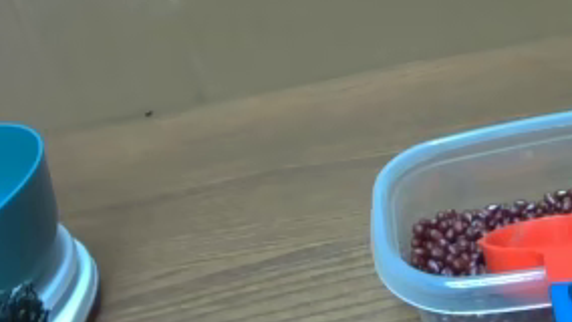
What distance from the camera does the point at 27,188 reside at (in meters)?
0.364

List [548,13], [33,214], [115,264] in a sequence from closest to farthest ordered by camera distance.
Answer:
[33,214], [115,264], [548,13]

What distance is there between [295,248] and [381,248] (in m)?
0.147

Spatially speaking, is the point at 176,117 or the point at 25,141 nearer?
the point at 25,141

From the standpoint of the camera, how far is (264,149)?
21.62 inches

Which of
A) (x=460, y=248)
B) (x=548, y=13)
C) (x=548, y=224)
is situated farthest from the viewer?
(x=548, y=13)

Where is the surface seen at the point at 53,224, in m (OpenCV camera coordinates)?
(-0.133, 0.035, 0.406)

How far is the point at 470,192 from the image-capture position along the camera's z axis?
0.351 meters

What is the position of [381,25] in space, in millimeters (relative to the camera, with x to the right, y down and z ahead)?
(91, -128, 602)

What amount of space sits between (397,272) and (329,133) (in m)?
0.281

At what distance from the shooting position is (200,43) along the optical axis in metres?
0.633

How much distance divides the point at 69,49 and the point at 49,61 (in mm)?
25

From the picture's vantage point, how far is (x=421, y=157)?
13.46 inches

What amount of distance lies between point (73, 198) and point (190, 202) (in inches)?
4.55

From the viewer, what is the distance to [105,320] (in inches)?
16.53

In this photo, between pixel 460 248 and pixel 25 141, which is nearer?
pixel 460 248

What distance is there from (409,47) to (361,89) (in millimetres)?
65

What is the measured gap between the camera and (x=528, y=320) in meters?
0.266

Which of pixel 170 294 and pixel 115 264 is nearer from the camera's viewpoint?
pixel 170 294

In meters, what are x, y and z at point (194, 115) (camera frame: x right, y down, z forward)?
(-0.085, -0.045, 0.642)

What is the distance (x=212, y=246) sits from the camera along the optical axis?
453 millimetres

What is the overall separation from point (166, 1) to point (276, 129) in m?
0.164

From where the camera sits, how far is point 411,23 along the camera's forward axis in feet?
1.959
